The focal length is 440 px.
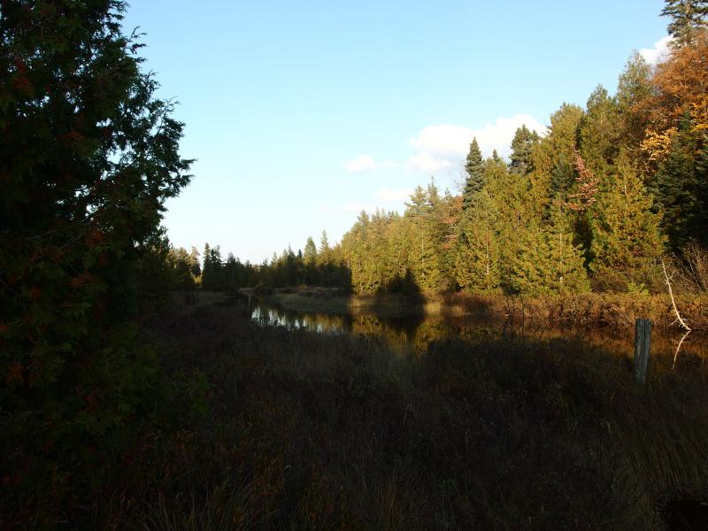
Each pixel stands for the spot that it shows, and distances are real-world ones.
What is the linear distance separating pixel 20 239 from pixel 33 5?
1.69 m

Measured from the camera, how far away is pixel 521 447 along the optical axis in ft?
15.4

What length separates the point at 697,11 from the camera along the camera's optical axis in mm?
34594

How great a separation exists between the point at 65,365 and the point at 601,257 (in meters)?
29.2

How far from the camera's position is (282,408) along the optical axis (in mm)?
5207

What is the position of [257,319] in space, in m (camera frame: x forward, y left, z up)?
(21.42, 4.68, -2.65)

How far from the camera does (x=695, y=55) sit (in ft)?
92.3

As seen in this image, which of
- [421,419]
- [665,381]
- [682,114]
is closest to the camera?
[421,419]

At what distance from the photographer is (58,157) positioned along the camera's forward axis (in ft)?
9.73

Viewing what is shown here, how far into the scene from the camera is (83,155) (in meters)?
2.83

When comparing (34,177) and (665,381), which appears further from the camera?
(665,381)

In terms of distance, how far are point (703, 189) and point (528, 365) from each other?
2496 centimetres

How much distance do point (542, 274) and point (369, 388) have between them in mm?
25594

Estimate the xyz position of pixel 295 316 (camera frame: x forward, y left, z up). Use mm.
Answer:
(37969, 5088, -4399)

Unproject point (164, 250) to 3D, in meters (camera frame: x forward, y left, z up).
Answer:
(17.69, 7.64, 0.62)

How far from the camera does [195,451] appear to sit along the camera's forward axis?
3115 mm

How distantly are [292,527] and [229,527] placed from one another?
36 cm

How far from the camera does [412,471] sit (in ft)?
13.5

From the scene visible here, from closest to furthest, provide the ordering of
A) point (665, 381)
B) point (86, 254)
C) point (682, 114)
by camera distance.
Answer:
point (86, 254) < point (665, 381) < point (682, 114)

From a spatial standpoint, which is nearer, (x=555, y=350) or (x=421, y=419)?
(x=421, y=419)

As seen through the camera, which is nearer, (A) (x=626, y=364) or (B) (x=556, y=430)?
(B) (x=556, y=430)

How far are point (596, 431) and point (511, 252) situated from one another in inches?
1184

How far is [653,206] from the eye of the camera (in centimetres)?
2770
